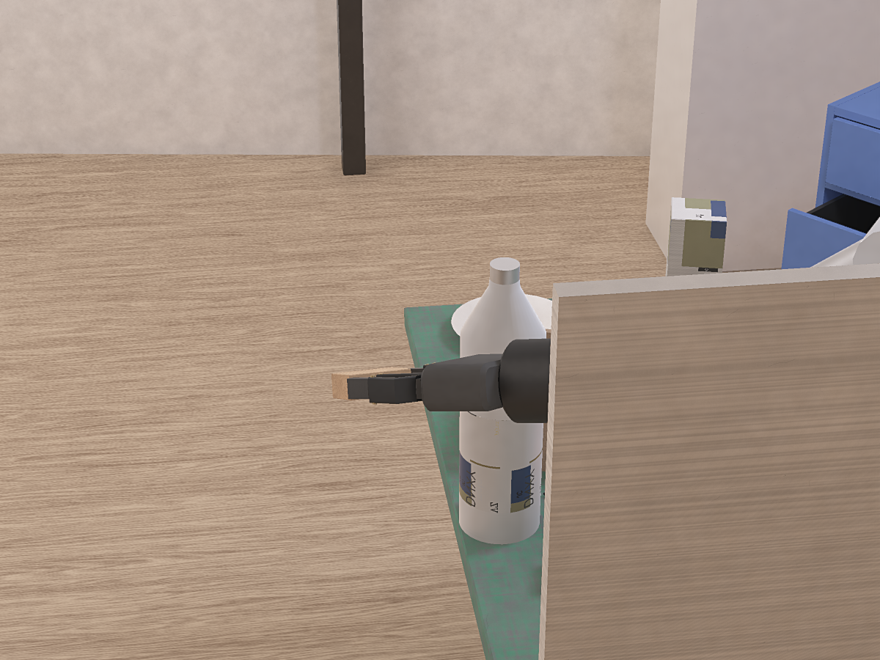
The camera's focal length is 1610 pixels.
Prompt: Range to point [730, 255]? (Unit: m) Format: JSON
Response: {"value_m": 3.68}

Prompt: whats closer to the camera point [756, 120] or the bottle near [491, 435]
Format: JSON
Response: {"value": "bottle near [491, 435]"}

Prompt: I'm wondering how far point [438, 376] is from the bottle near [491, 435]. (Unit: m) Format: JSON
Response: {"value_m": 0.26}

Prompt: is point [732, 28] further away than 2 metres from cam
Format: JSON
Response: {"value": true}

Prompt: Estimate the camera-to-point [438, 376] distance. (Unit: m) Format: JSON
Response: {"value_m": 1.41}

